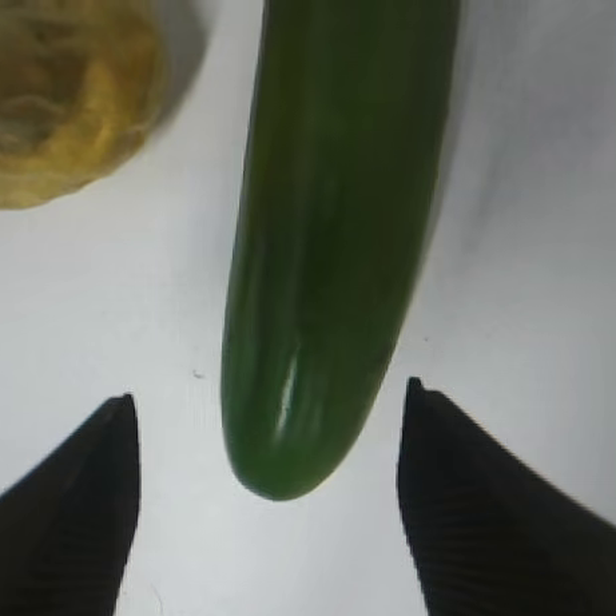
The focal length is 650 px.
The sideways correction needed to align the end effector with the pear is five centimetres to the left.
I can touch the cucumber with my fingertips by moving two centimetres to the right, three centimetres up and five centimetres forward.
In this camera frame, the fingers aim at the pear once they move up.
